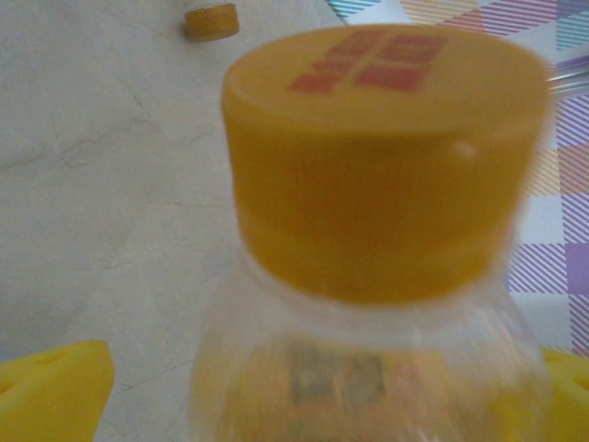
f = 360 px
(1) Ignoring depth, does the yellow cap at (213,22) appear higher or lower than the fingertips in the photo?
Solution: Higher
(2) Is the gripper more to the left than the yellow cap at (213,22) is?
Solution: No
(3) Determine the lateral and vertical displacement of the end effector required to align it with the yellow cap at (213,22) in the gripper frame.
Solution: Left by 0.056 meters, up by 0.089 meters
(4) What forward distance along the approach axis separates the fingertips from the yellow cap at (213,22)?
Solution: 0.236 meters
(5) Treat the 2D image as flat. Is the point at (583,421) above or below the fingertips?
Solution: Below
